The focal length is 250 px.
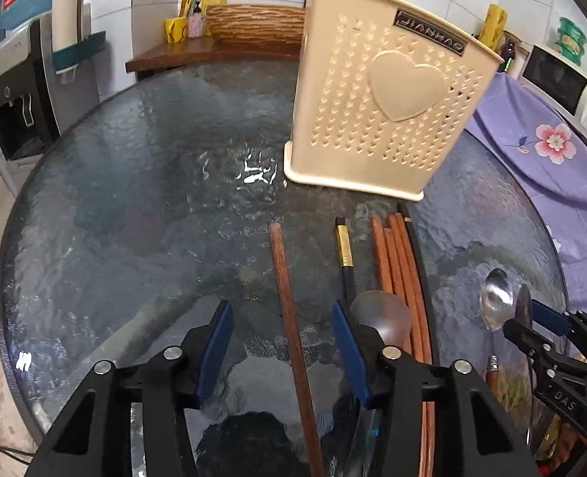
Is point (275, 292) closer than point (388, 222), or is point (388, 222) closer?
point (275, 292)

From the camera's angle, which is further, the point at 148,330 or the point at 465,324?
the point at 465,324

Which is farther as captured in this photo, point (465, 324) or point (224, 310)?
point (465, 324)

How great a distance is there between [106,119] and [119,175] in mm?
162

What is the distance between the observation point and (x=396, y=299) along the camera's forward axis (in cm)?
13.5

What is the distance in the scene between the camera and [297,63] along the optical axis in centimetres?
49.3

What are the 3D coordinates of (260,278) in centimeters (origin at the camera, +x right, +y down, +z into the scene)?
(-1.9, 2.4, 14.6)

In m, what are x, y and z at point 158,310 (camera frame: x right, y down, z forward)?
(-0.075, 0.040, 0.122)

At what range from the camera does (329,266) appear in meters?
0.159

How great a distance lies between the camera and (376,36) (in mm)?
105

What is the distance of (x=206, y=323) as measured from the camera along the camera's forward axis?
0.123 meters

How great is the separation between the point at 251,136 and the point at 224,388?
22.6cm

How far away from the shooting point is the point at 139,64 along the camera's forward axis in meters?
0.486

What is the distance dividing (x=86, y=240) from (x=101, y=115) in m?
0.253

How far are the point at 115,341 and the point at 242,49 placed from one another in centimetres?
72.1

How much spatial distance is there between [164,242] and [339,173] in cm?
14.2

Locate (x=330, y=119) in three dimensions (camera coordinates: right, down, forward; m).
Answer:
(0.026, -0.082, 0.158)

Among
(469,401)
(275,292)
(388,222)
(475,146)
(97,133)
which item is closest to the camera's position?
(469,401)

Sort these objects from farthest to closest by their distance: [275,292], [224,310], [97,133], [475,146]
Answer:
[475,146] → [97,133] → [275,292] → [224,310]

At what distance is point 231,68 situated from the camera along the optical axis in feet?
1.345

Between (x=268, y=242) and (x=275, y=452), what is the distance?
0.409ft

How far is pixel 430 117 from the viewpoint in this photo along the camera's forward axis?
0.482 feet

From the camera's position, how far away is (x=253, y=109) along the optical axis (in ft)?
0.932
